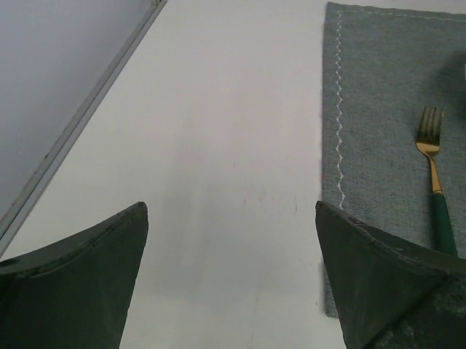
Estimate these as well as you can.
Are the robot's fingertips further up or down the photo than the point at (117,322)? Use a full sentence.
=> In the photo, the robot's fingertips appear further up.
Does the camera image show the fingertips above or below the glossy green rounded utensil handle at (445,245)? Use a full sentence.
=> In the camera image, the fingertips are above the glossy green rounded utensil handle at (445,245).
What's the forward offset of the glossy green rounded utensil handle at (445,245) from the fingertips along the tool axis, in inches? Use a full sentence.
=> The along-axis distance from the fingertips to the glossy green rounded utensil handle at (445,245) works out to 1 in.
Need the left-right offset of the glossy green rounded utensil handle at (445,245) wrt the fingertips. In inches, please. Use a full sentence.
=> Measured left/right from the fingertips, the glossy green rounded utensil handle at (445,245) sits 7 in to the right.
